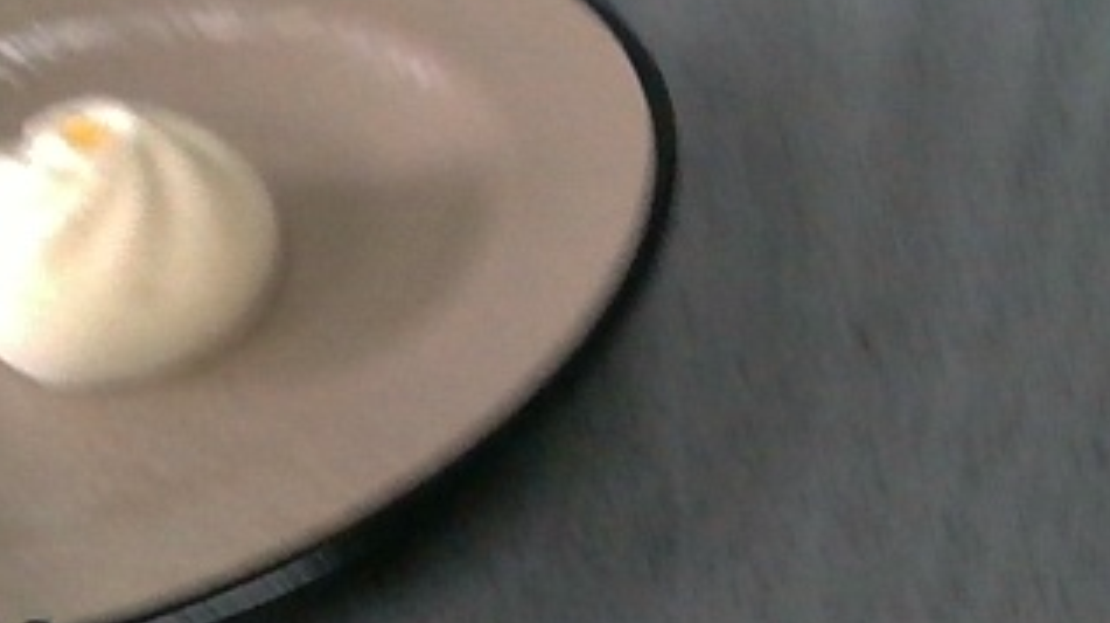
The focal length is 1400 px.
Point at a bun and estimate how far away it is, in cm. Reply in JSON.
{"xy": [110, 239], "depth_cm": 23.2}
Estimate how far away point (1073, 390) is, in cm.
26.0
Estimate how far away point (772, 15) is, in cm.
38.2
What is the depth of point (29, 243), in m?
0.232
